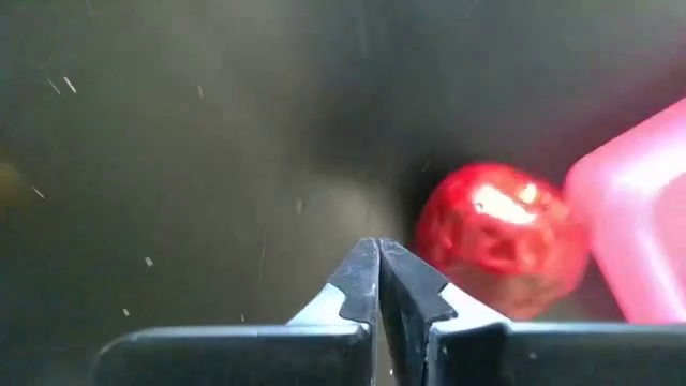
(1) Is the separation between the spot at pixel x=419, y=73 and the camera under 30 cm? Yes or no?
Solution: yes
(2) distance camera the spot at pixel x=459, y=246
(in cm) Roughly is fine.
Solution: Estimated at 14 cm.
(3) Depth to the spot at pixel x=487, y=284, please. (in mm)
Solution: About 141 mm.
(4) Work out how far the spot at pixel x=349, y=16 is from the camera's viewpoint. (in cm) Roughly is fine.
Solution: Its depth is about 18 cm.
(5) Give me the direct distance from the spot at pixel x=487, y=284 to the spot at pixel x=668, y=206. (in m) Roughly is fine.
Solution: Somewhere around 0.14 m.
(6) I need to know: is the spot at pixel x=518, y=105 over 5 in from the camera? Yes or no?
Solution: yes
